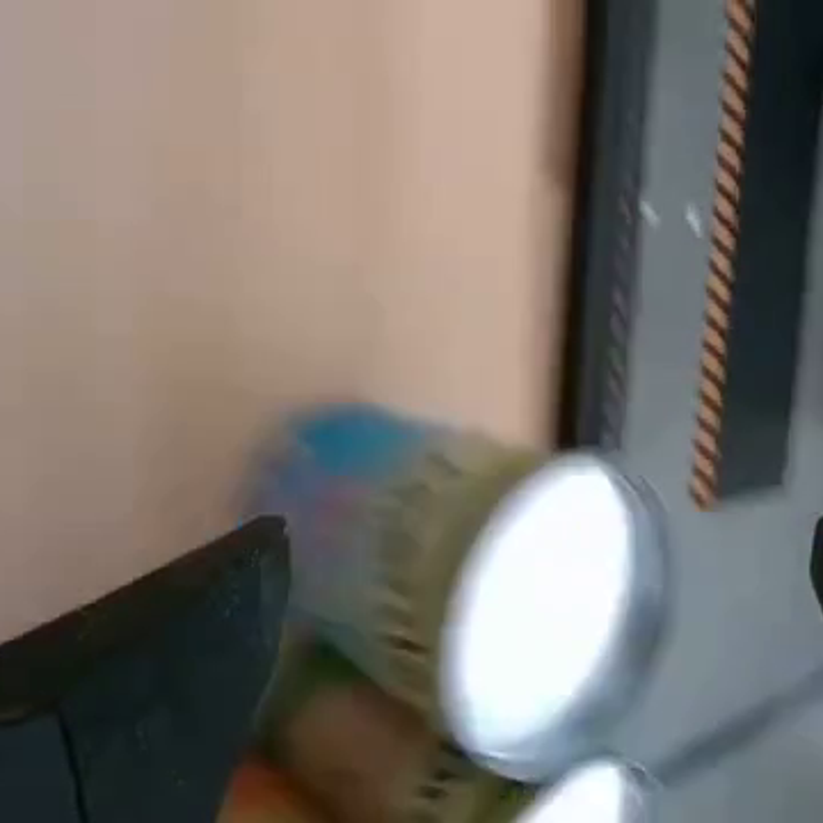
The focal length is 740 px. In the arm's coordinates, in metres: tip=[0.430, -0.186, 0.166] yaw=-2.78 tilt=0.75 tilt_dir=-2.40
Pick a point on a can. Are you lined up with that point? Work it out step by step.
Can: at (481, 552)
Where the gripper would land if lowered straight down: (242, 448)
Offset right in the picture ≈ 0.006 m
Offset up in the picture ≈ -0.008 m
Picture right, in the arm's axes = (cos(yaw), sin(yaw)) = (cos(-2.78), sin(-2.78)) = (-0.935, -0.354)
Picture up, in the arm's axes = (-sin(yaw), cos(yaw)) = (0.354, -0.935)
Move = offset right × picture right + offset up × picture up = 0.006 × (-0.935, -0.354) + (-0.008) × (0.354, -0.935) = (-0.008, 0.005) m
Target = tip + move = (0.430, -0.186) + (-0.008, 0.005) = (0.422, -0.181) m
Distance to move = √((-0.008)² + 0.005²) = 0.009 m
Lined up (within 0.02 m)? 0.009 < 0.02, so yes
